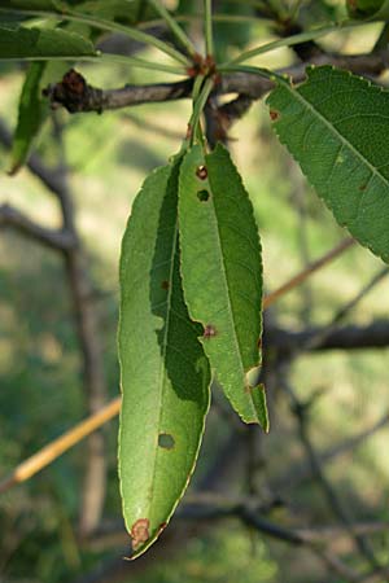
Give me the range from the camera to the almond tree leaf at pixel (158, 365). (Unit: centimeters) 33.1
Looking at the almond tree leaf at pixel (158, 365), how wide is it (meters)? 0.018
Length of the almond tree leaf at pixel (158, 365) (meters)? 0.088
